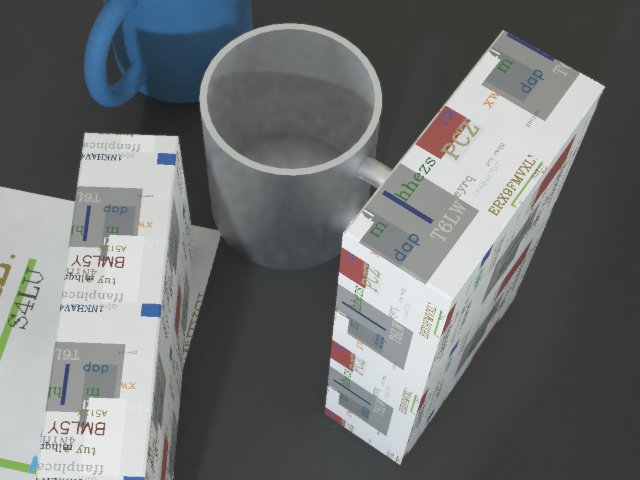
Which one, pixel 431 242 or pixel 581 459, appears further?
pixel 581 459

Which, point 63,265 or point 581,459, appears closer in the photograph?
point 581,459

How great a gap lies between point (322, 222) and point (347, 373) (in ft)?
0.268

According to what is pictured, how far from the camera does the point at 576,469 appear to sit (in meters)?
0.505

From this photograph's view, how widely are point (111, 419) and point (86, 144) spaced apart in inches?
4.56

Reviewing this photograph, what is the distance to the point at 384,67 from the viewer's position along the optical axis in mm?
600

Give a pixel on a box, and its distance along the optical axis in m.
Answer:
(450,240), 0.359 m

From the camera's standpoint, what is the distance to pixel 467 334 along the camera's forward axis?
17.52 inches

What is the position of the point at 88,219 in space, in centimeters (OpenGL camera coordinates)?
(-8.9, 0.8, -44.8)

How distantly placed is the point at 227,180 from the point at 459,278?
0.545 feet

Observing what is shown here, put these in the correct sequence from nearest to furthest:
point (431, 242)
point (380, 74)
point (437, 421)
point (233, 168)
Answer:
point (431, 242) < point (233, 168) < point (437, 421) < point (380, 74)

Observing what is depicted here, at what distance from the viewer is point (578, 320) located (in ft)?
1.764

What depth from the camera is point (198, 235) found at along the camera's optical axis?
55.1 cm

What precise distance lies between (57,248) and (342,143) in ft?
0.475

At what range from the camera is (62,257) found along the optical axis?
0.544m

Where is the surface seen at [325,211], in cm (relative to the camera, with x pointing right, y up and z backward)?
(0.2, 1.2, -50.1)

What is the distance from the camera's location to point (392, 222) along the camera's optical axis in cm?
36.1

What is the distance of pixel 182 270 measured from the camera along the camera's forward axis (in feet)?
1.651
